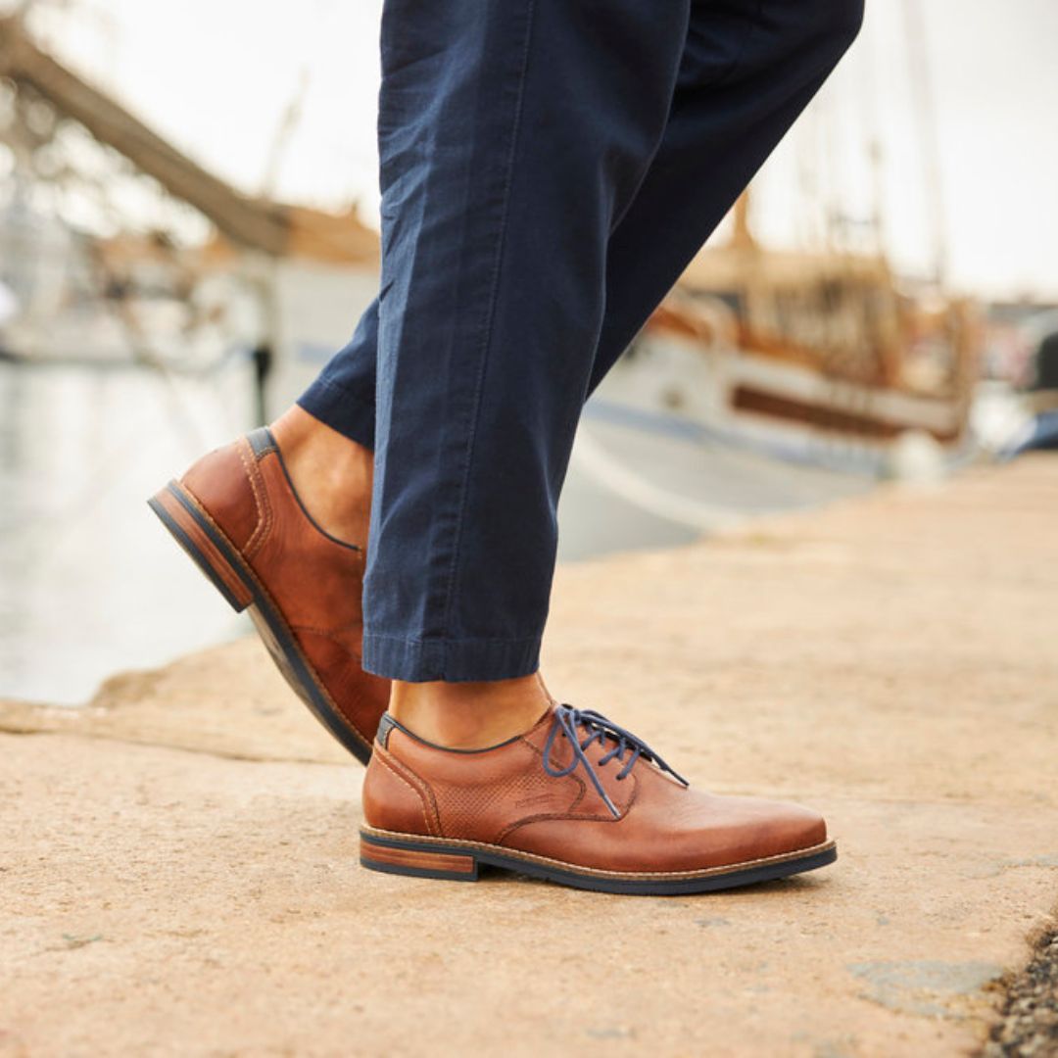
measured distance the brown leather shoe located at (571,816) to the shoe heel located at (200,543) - 0.32m.
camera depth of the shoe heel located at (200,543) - 1.49m.
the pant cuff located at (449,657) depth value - 1.34m.
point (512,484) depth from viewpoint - 1.33m.
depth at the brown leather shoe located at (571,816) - 1.39m.
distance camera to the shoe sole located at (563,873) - 1.38m.
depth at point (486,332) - 1.31m.
